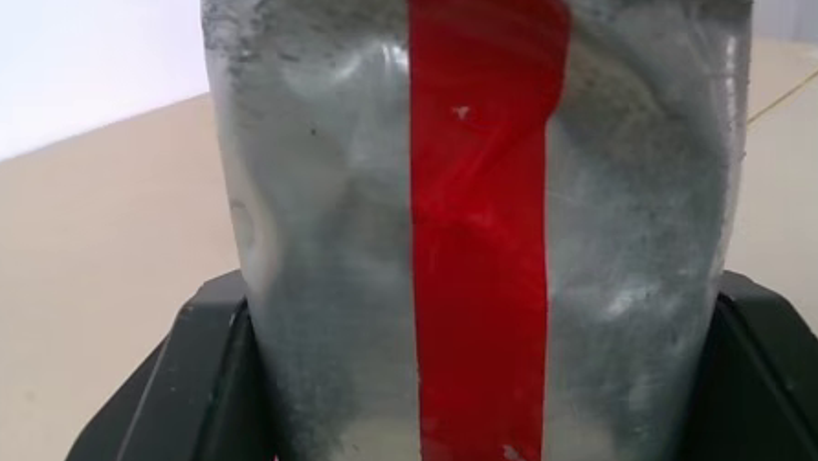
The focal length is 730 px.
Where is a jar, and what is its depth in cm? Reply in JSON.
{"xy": [479, 278], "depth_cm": 6.2}
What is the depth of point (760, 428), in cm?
6.8
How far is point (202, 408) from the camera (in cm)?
6.4
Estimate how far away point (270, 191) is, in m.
0.064
